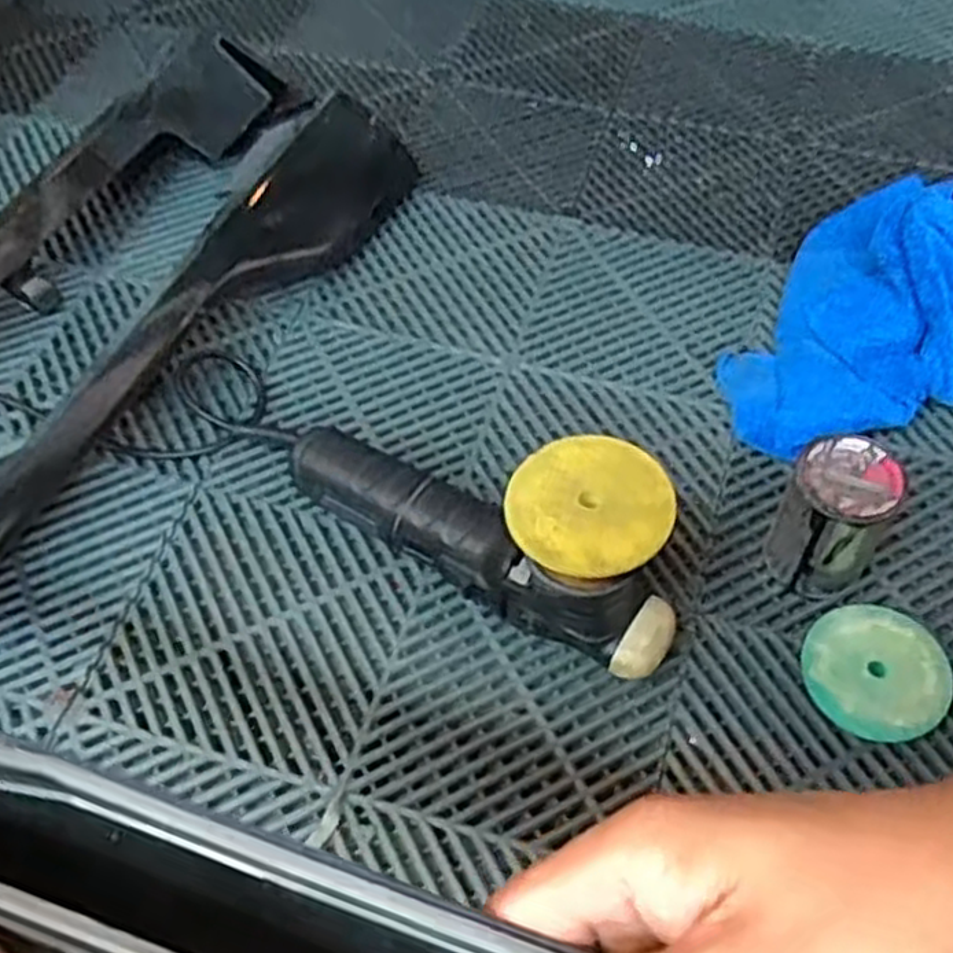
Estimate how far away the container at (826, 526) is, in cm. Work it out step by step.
Opposite edges: (868, 438), (805, 596)
Actual size ≈ 12.3 cm
Size in pixels = √((868 - 805)² + (596 - 438)²) = 170 px
Focal length ≈ 970 px
Depth = focal length · actual size / size in pixels = 970 · 12.3 / 170 = 70.2 cm
